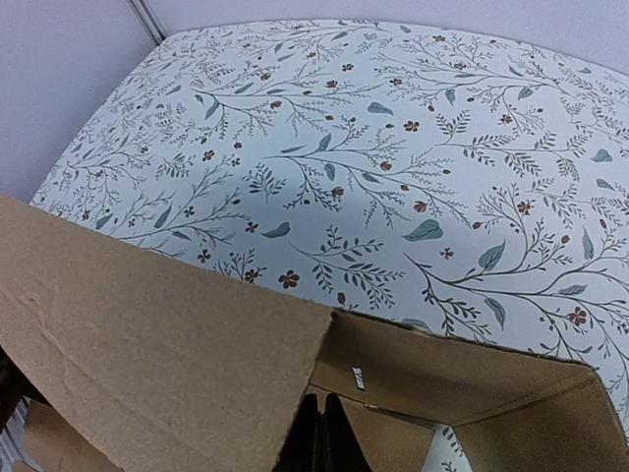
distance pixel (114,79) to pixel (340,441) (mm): 819
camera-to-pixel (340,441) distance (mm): 70
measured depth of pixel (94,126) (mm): 521
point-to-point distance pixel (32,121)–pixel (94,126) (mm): 146
